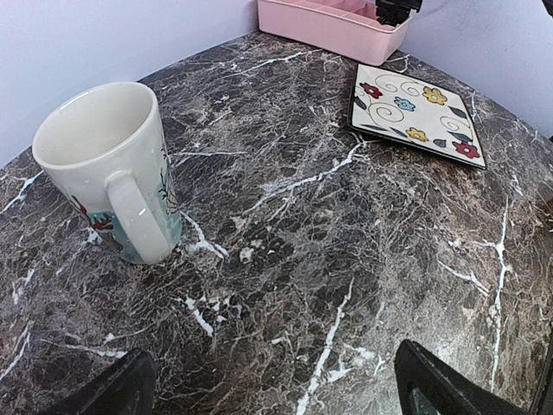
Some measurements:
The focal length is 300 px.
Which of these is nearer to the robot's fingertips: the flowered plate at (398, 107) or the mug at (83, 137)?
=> Nearer: the mug
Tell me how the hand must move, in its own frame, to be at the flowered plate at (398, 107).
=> 19.4 cm to the right, 6.3 cm up and 37.5 cm forward
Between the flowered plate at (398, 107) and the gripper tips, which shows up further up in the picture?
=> The flowered plate at (398, 107)
